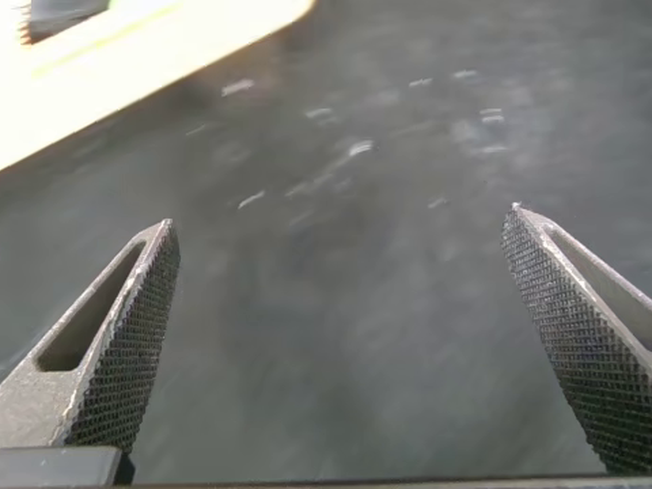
Operator: What's the distance to the spot at [632, 276] from the camera position? Tell me briefly.
Robot: The camera depth at the spot at [632, 276] is 293 mm.
Operator: Depth comparison between the spot at [381, 404] and the spot at [605, 27]: which is farther? Answer in a sentence.
Robot: From the camera's viewpoint, the farther of the spot at [381, 404] and the spot at [605, 27] is the spot at [605, 27].
Operator: Depth reading at the spot at [360, 405]? Answer in a sentence.
Robot: From the lens, the spot at [360, 405] is about 246 mm away.
Operator: I'd like the distance from the camera to the spot at [181, 303]. Tell me briefly.
Robot: The camera depth at the spot at [181, 303] is 247 mm.
Operator: Would you say the spot at [93, 150] lies more than 200 mm from where the camera is? Answer yes or no.
Robot: yes
Operator: does the camera sit more than 510 mm from the spot at [117, 121]
Answer yes or no.
Robot: no
